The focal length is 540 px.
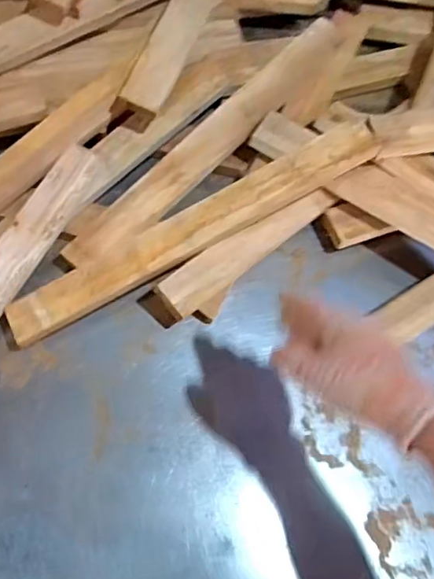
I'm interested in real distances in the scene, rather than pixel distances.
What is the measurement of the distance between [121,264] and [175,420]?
0.639 ft

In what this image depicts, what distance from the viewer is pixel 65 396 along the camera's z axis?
615mm

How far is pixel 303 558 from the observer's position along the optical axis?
0.567 meters

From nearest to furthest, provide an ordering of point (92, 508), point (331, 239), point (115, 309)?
point (92, 508) → point (115, 309) → point (331, 239)

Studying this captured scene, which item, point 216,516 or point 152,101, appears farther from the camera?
point 152,101

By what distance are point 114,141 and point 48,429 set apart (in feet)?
1.237

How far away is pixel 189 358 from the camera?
654mm

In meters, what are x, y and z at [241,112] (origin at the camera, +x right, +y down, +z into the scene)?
(0.026, -0.223, 0.757)

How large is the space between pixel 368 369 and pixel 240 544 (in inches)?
10.34

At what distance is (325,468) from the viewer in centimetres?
62.6

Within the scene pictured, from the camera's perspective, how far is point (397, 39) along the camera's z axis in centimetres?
92.7

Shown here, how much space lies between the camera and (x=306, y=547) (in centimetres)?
57.3

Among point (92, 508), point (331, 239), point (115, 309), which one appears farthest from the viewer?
point (331, 239)

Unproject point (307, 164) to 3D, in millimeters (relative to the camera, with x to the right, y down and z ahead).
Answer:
(100, -141, 685)

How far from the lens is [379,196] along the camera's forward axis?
730mm

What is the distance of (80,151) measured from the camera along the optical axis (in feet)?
2.245

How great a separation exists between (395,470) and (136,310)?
1.189 feet

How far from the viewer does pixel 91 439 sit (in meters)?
0.594

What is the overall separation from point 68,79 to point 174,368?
1.325 feet

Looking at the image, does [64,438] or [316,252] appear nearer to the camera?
[64,438]

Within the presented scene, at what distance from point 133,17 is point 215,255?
0.388 m

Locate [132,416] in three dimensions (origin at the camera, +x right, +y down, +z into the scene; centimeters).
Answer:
(-10.0, 15.2, 61.5)
